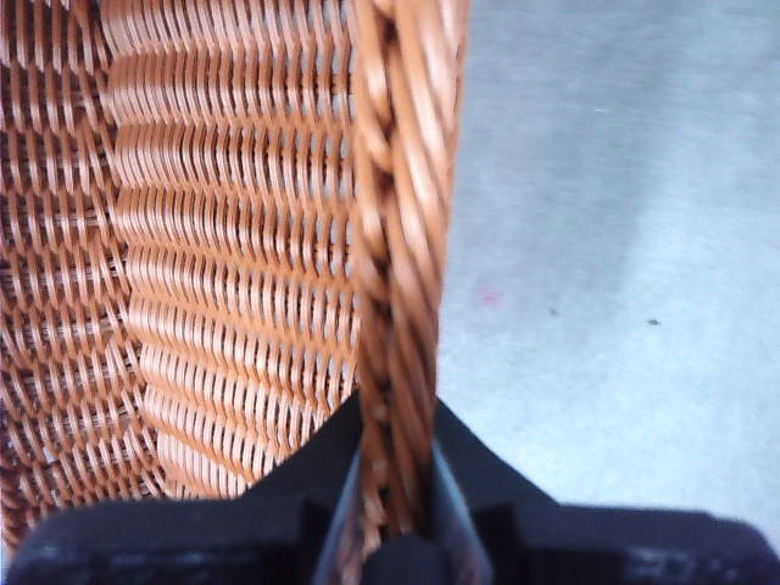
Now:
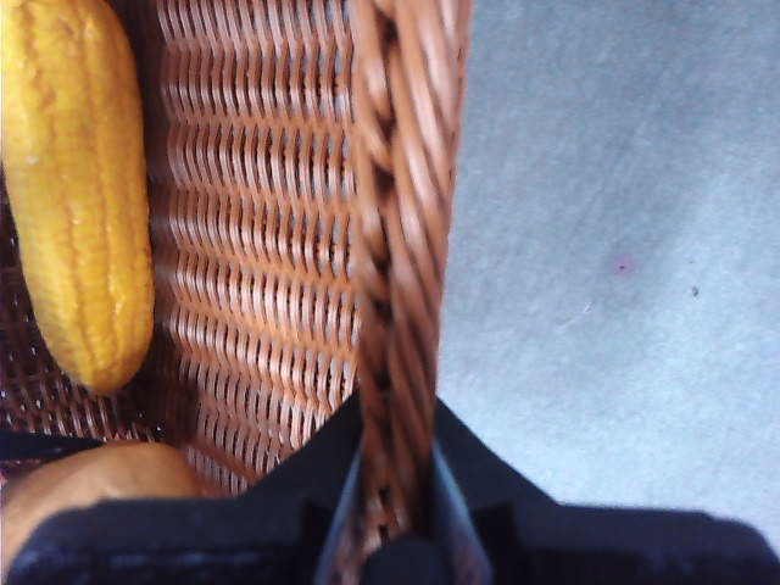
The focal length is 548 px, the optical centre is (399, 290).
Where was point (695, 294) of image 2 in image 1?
[553, 314]
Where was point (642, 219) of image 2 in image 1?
[497, 254]
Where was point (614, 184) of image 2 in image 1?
[469, 226]
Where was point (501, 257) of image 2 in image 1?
hidden
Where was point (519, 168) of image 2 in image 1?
hidden
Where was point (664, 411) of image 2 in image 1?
[547, 424]
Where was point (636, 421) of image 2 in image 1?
[524, 436]
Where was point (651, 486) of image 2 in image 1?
hidden
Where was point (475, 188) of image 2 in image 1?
hidden
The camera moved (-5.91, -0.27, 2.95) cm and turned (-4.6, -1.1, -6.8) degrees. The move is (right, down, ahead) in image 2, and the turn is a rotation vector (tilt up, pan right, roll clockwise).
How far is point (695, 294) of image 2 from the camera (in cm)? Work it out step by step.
Same point in image 1: (553, 314)
Lens distortion: small
With the camera's turn undone = (553, 314) rotated by (4.6, 1.1, 6.8) degrees = (563, 289)
Disparity in x = 563 - 695 = -132 px
Pixels from centre = 563 - 399 = 164 px
Depth = (focal length * move right - pixels from centre * move ahead) / disparity = (548 * (-5.91) - 164 * 2.95) / (-132) = (-3238.68 - 483.8) / (-132) = -3722.48 / (-132) = 28.2 cm
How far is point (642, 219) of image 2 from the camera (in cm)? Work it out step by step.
Same point in image 1: (497, 254)
Lens distortion: small
With the camera's turn undone = (497, 254) rotated by (4.6, 1.1, 6.8) degrees = (515, 222)
Disparity in x = 515 - 642 = -127 px
Pixels from centre = 515 - 399 = 116 px
Depth = (focal length * move right - pixels from centre * move ahead) / disparity = (548 * (-5.91) - 116 * 2.95) / (-127) = (-3238.68 - 342.2) / (-127) = -3580.88 / (-127) = 28.2 cm
